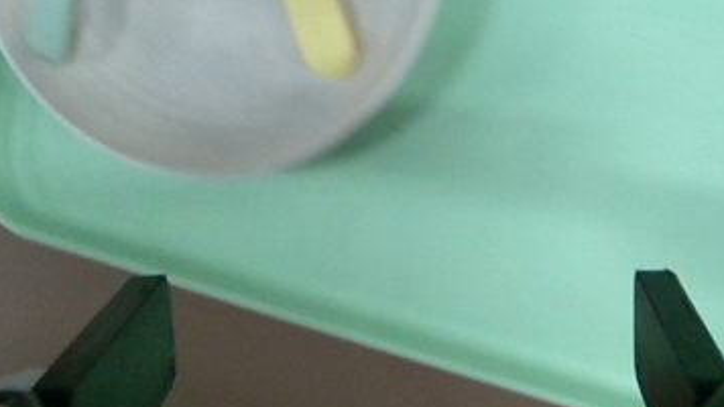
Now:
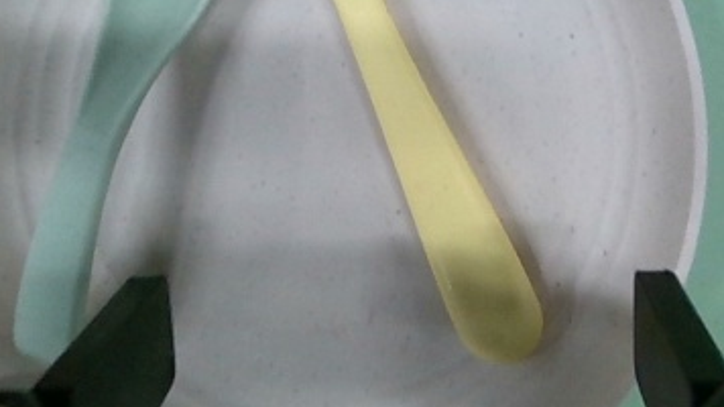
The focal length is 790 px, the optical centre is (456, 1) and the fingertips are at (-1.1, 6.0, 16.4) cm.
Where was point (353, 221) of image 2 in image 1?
out of view
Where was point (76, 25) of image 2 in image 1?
out of view
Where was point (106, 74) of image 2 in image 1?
out of view
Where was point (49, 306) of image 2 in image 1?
[49, 22]
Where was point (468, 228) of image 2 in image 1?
out of view
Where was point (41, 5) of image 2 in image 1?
out of view
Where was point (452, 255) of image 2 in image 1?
[303, 12]
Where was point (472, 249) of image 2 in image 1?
[313, 6]
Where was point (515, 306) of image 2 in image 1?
[341, 46]
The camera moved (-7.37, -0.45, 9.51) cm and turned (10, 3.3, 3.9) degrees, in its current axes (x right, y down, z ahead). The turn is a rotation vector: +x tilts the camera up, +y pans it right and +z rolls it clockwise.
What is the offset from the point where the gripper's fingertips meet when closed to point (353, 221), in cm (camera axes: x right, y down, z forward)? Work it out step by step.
Same point in image 1: out of view, so can't triangulate
Estimated depth ≈ 20.7 cm
Right of the camera = (x − centre x) × depth ÷ focal length = (353 − 456) × 20.7 ÷ 790 = -2.7 cm
Down from the camera = (y − centre y) × depth ÷ focal length = (221 − 1) × 20.7 ÷ 790 = 5.8 cm
From the fingertips = (right, down, depth) − fingertips = (-2.7, 5.8, 20.7) − (-1.1, 6.0, 16.4) = (-1.6, -0.2, 4.3) cm
Between the fingers? no
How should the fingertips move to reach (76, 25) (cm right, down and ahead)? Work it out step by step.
Same point in image 1: out of view, so can't triangulate
Estimated depth ≈ 21.7 cm
Right of the camera = (x − centre x) × depth ÷ focal length = (76 − 456) × 21.7 ÷ 790 = -10.4 cm
Down from the camera = (y − centre y) × depth ÷ focal length = (25 − 1) × 21.7 ÷ 790 = 0.7 cm
From the fingertips = (right, down, depth) − fingertips = (-10.4, 0.7, 21.7) − (-1.1, 6.0, 16.4) = (-9.3, -5.3, 5.3) cm
Between the fingers? no
